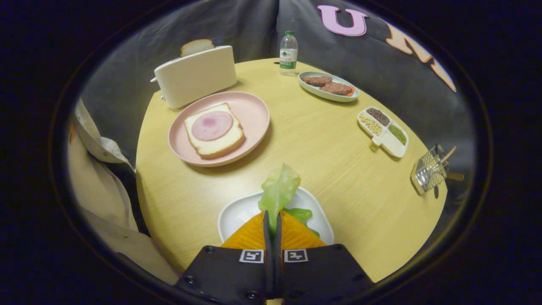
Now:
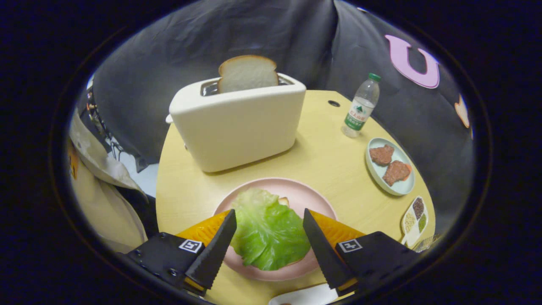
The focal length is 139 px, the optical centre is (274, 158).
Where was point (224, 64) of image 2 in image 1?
[182, 47]
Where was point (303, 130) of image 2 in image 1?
[248, 77]
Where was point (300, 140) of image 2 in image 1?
[243, 81]
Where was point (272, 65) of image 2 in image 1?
[209, 40]
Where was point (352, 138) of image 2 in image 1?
[290, 76]
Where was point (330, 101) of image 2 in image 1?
[275, 62]
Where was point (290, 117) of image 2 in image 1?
[224, 62]
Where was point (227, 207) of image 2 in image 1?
[187, 118]
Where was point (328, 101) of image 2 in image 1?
[274, 63]
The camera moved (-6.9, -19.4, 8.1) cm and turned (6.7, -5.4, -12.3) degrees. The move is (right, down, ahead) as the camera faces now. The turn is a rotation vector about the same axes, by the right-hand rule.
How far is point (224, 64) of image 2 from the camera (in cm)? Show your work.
Match in image 1: (182, 47)
Lens distortion: too large to triangulate
Depth ≈ 13.8 cm
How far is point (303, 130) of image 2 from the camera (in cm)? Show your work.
Match in image 1: (248, 77)
Lens distortion: too large to triangulate
Depth ≈ 36.1 cm
